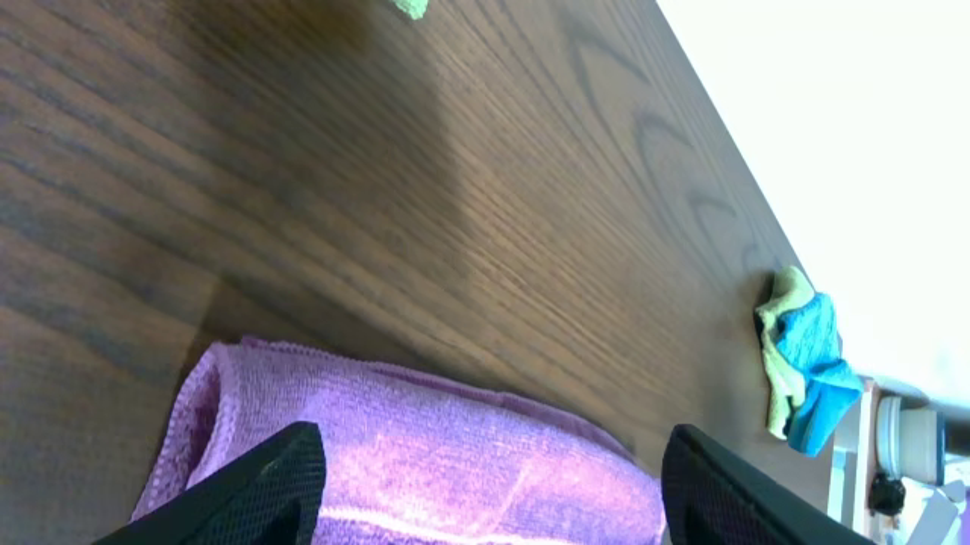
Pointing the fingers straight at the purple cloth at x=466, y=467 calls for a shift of 0.3 in to the left and 3.5 in down.
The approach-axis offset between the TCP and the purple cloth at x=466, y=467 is 3.0 in.
